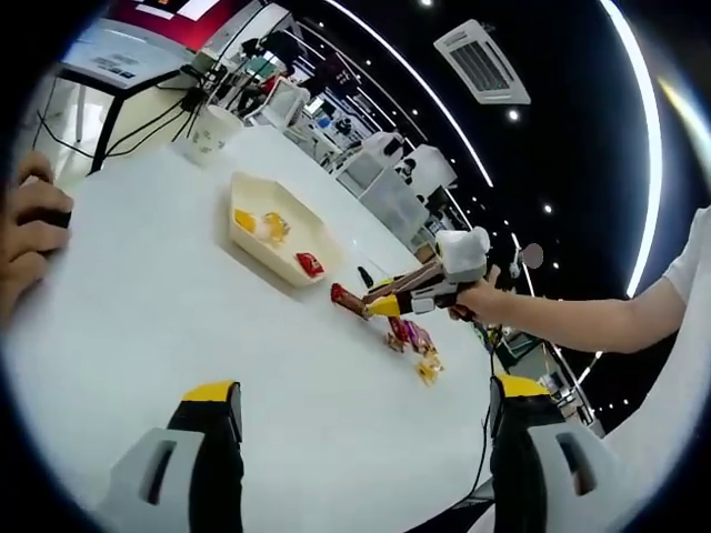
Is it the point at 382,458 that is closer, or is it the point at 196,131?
the point at 382,458

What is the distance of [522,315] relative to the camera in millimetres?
297

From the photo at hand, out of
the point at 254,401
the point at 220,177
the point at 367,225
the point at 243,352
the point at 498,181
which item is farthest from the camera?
the point at 498,181

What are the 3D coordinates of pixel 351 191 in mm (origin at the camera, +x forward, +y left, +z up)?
(2070, 95, 737)

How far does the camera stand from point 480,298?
1.045 feet

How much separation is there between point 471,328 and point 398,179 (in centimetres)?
104.7

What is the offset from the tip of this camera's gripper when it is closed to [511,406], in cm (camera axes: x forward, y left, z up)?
(-5.7, -6.2, -0.4)

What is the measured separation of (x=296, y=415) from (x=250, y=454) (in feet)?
0.192

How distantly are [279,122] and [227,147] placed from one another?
1.687m

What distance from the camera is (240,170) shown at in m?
0.369

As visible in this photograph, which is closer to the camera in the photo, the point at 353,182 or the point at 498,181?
the point at 353,182

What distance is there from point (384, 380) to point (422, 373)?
0.458 feet

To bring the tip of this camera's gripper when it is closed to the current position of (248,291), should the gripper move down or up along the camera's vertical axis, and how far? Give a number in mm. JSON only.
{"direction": "up", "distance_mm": 30}

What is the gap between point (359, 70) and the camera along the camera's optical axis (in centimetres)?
400.8

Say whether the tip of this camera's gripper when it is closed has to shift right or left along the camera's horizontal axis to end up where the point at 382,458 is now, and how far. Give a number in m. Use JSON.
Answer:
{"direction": "right", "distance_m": 0.025}

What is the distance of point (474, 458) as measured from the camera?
317 mm

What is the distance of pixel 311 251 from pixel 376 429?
0.282 metres

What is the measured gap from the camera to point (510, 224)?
450.1cm

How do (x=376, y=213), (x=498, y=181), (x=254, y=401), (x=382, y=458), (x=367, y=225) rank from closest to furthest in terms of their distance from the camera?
(x=254, y=401) < (x=382, y=458) < (x=367, y=225) < (x=376, y=213) < (x=498, y=181)

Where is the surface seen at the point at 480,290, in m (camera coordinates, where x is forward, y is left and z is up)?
(0.323, -0.180, -0.028)

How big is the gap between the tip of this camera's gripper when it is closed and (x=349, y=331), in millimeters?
200

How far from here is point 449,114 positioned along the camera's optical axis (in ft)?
10.366

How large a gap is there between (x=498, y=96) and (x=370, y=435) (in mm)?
2803

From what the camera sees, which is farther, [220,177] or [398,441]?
[220,177]

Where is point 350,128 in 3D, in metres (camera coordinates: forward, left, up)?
(4.945, 0.277, 3.496)

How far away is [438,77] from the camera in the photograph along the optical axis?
2.595 meters

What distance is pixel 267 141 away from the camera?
62.9cm
